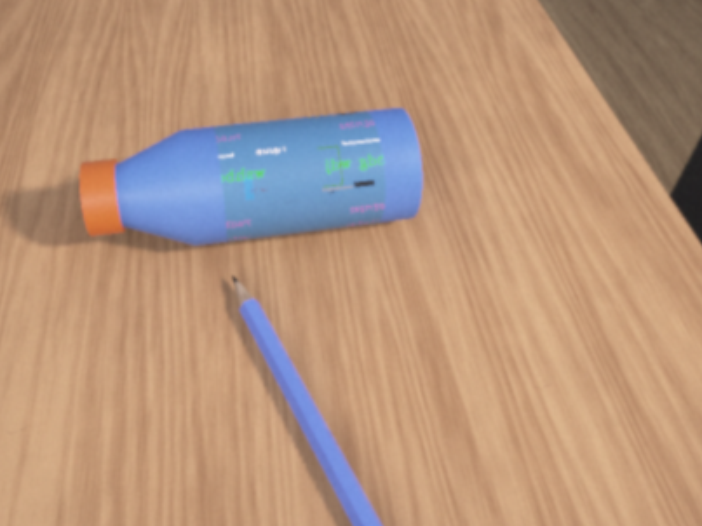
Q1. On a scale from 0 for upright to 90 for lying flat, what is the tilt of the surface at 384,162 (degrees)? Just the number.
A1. 46

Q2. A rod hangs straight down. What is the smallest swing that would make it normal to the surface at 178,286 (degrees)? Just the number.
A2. 0

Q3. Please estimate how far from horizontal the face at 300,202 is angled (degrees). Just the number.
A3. 74

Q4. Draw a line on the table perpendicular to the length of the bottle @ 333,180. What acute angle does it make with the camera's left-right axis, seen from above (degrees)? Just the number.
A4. 72

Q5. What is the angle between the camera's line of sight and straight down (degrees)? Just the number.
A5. 40

